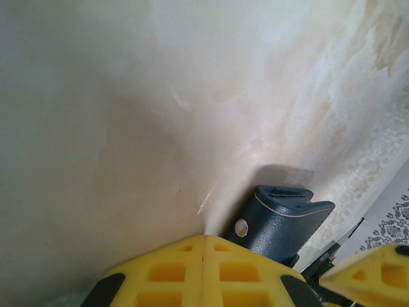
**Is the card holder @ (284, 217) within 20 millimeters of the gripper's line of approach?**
no

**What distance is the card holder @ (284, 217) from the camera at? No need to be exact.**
93 millimeters

